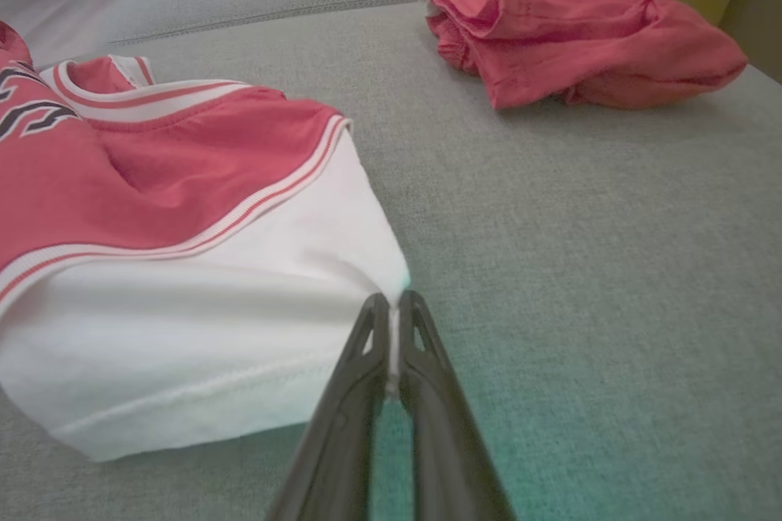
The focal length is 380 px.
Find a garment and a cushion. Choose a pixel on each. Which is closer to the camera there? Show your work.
Garment: pixel (593, 39), depth ≈ 18.2 cm
Cushion: pixel (645, 251), depth ≈ 15.4 cm
Compare the depths: 15.4 < 18.2
Answer: cushion
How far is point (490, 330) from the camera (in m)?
0.138
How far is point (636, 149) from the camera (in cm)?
18.9
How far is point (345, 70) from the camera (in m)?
0.244
